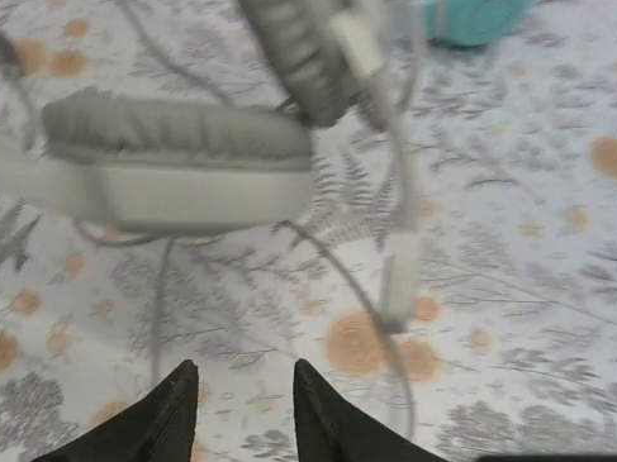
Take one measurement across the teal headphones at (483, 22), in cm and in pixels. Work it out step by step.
Actual size ~ 7.3 cm
Endpoints: (425, 22), (517, 22)
Apparent size = 517 - 425 = 92 px
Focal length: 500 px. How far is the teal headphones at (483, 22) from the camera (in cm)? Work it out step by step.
Distance from the camera = focal length * actual size / apparent size = 500 * 7.3 / 92 = 39.7 cm
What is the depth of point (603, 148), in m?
0.397
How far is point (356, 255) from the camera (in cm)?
37.0
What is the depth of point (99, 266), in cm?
36.6
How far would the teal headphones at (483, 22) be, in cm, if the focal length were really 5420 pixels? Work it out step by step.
Distance from the camera = focal length * actual size / apparent size = 5420 * 7.3 / 92 = 430.1 cm
